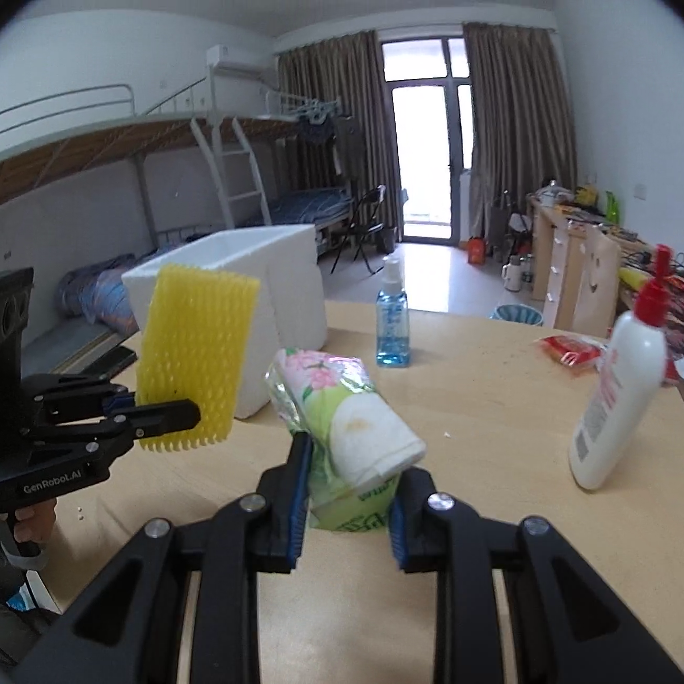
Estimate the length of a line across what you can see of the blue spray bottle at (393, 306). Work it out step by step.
True span: about 12.8 cm
Edges: (393, 254), (393, 366)
Span in pixels = 366 - 254 = 112 px
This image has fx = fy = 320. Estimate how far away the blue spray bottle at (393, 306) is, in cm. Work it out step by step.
Distance = focal length * true span / span in pixels = 320 * 12.8 / 112 = 36.6 cm
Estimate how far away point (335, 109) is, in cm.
257.6
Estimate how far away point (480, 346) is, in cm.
40.1
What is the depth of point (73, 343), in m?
1.207
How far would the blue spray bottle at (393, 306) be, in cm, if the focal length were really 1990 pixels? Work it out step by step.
Distance = focal length * true span / span in pixels = 1990 * 12.8 / 112 = 227.4 cm
